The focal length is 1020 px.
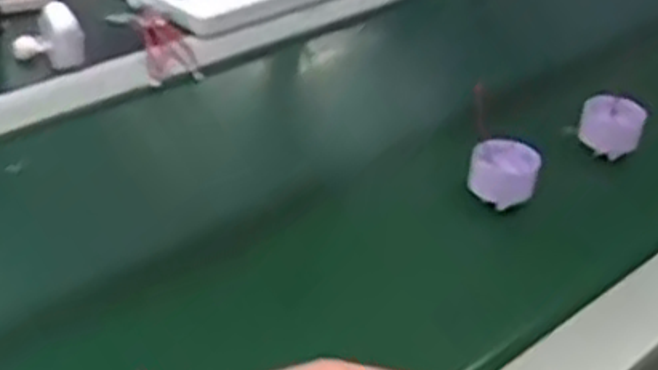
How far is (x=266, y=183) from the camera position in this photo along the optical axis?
3.452 ft

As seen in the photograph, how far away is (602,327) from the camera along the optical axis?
70.6cm

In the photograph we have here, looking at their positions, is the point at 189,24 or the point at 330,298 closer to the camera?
the point at 189,24

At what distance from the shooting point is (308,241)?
1.097 metres

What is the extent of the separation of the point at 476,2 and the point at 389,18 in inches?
4.59

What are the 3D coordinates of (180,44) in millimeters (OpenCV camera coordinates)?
(-128, -120, 875)

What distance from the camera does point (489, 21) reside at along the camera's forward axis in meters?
1.166

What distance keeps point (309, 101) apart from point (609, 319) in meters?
0.453

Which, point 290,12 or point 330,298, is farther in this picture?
point 330,298

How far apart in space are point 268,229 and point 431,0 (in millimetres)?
310

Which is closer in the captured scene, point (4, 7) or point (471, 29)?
point (4, 7)

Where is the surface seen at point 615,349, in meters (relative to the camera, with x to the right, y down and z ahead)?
(0.198, 0.114, 0.707)

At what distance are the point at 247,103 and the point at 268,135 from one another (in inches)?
1.76

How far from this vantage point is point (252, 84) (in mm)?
1018

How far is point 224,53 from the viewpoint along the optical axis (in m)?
0.884

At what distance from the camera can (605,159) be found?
81.1cm

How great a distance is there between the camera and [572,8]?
1176mm

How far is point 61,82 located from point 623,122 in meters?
0.443

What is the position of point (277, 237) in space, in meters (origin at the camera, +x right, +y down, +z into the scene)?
(-0.054, 0.056, 1.078)

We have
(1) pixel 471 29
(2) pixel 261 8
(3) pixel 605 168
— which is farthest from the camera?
(1) pixel 471 29

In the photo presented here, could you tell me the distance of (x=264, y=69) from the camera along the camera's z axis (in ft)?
3.362

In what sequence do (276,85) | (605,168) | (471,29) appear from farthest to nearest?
(471,29), (276,85), (605,168)

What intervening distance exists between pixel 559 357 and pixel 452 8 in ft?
1.735
